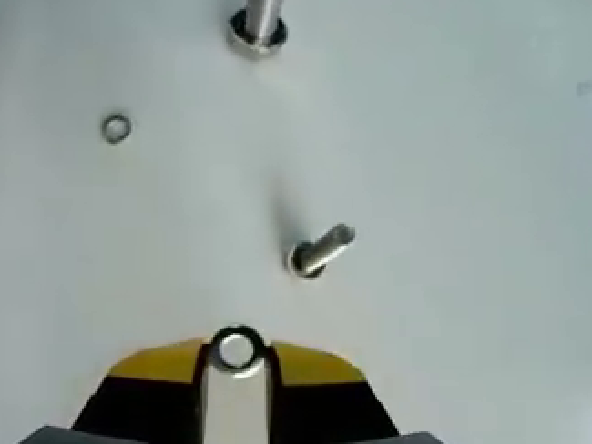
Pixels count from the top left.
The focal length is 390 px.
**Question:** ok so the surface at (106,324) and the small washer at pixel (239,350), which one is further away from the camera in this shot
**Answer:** The surface at (106,324)

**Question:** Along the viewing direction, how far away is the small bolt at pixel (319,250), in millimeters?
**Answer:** Around 156 millimeters

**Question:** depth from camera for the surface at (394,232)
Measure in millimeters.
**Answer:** Around 214 millimeters

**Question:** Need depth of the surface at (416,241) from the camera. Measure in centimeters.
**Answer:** Around 21.5 centimeters

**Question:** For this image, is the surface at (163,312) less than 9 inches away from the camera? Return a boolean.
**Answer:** True

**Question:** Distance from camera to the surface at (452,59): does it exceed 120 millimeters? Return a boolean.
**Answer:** True

